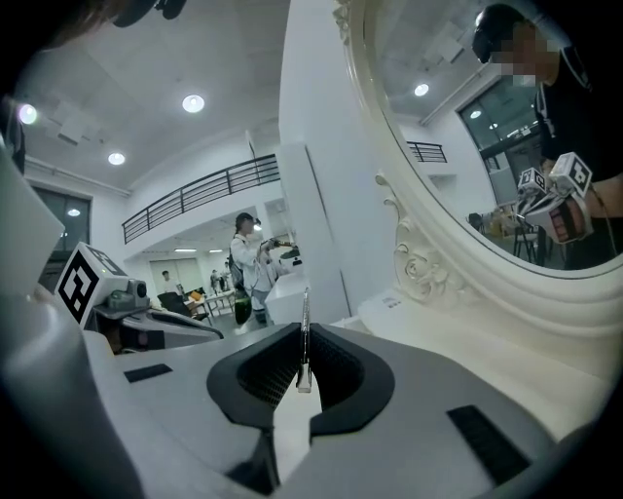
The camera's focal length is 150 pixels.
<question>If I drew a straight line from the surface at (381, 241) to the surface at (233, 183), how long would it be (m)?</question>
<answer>~3.926 metres</answer>
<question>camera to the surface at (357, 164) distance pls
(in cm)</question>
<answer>About 43.6 centimetres.</answer>
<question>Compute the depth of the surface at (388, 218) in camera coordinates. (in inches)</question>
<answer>Close to 14.1 inches.</answer>
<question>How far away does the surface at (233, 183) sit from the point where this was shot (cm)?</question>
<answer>I'd say 327.3 centimetres.</answer>
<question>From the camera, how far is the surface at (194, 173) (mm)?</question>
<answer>Estimated at 3131 millimetres.</answer>
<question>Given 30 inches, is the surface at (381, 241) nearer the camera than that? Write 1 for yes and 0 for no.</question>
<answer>1</answer>
